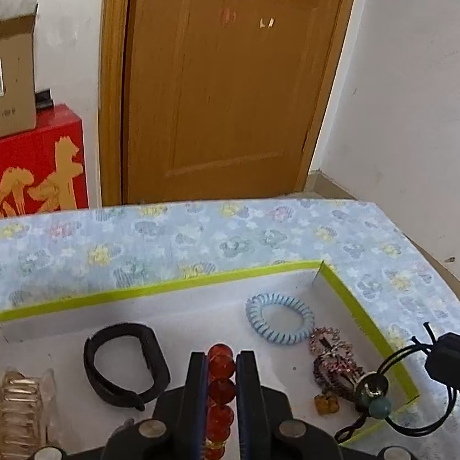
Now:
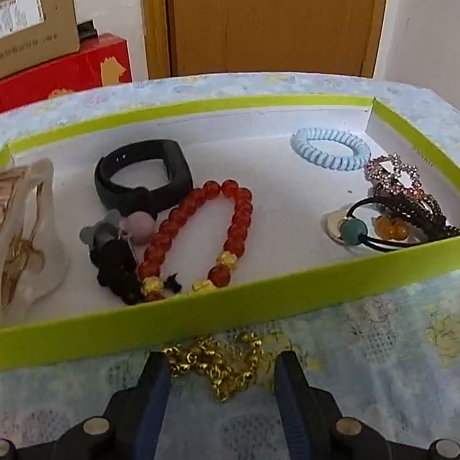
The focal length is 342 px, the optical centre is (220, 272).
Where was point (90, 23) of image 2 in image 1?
[47, 92]
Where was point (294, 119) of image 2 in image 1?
[251, 285]
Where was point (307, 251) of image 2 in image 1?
hidden
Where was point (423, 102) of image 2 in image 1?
[365, 227]
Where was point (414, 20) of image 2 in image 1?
[361, 93]
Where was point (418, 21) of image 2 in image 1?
[365, 95]
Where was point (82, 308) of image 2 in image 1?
out of view
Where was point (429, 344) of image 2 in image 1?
out of view
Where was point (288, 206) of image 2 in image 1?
hidden
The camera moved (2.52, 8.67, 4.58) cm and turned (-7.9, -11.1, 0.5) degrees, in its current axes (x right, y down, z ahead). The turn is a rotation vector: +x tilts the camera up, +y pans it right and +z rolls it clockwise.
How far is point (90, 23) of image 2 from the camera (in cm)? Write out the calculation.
Match in image 1: (47, 92)
Lens distortion: too large to triangulate
Depth by eye ≈ 62.4 cm
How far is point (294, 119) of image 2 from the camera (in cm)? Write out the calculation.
Match in image 1: (251, 285)
Lens distortion: too large to triangulate
Depth by eye ≈ 22.8 cm
